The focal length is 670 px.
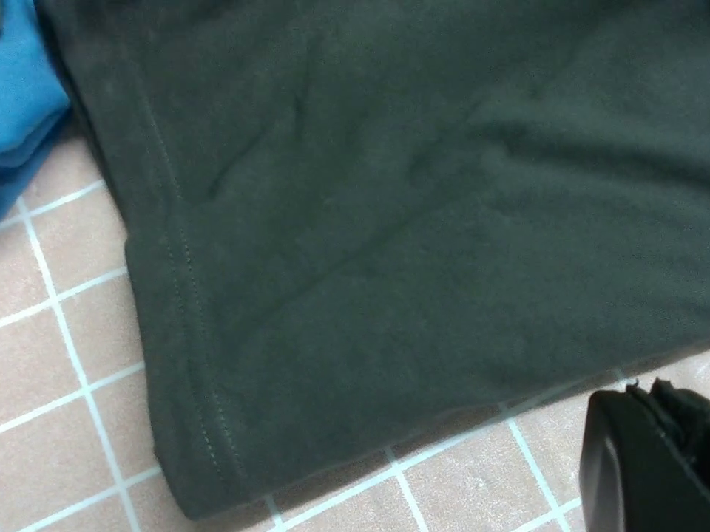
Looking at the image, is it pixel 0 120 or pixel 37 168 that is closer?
pixel 0 120

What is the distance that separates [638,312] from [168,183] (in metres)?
0.199

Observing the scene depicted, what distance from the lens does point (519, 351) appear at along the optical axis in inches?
10.02

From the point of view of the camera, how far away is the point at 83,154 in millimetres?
292

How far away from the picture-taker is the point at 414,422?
257 millimetres

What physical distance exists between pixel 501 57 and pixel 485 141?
4.1 centimetres

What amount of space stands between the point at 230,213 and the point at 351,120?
6.6 cm

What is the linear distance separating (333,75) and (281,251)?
0.273ft

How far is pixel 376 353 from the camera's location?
26.4 centimetres

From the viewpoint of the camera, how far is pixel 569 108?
290 millimetres

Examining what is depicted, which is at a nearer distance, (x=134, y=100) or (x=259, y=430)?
(x=259, y=430)

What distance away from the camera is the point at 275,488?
25.3 centimetres

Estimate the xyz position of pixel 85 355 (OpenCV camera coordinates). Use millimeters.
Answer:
(-105, 35, 269)

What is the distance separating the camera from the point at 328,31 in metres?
0.301

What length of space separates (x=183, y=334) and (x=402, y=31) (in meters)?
0.163

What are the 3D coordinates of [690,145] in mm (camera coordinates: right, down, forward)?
(146, -52, 286)

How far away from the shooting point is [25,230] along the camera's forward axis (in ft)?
0.929

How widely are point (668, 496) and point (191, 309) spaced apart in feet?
0.700

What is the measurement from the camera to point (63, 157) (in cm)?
29.2

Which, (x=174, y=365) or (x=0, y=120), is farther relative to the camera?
(x=174, y=365)

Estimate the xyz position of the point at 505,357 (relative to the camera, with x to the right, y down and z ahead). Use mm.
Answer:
(58, 35, 254)
